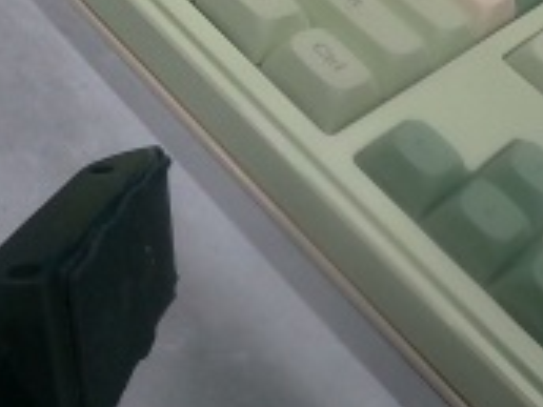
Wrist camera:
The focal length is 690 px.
Depth of the arrow keys at (481, 219) from the viewer?
Answer: 13.2 centimetres
Compute the depth difference, the spot at pixel (282, 175) minus the spot at pixel (134, 288).
Answer: 6.0 centimetres
How far does the spot at pixel (77, 58) lie from the point of view of this shot?
Answer: 17.1 centimetres
Which is nearer to the camera, would you say: the spot at pixel (194, 348) or the spot at pixel (475, 89)?
Answer: the spot at pixel (194, 348)
